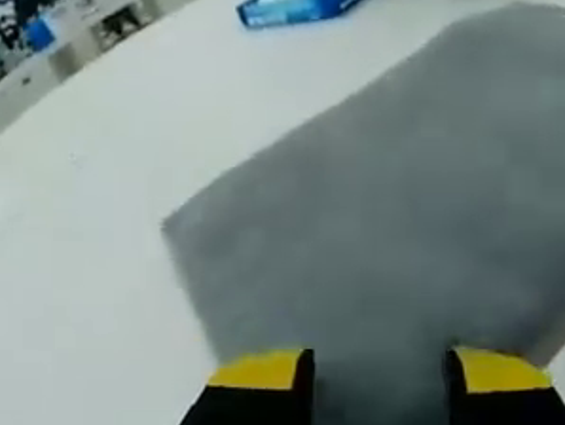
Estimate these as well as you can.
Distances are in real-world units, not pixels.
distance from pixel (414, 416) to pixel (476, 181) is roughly 0.10 m
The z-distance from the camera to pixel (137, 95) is 0.49 m.
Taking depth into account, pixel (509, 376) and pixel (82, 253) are 0.28 m apart.
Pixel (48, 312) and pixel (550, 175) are 0.32 m apart.
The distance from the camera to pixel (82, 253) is 0.28 m.
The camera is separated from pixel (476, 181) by 0.16 m.
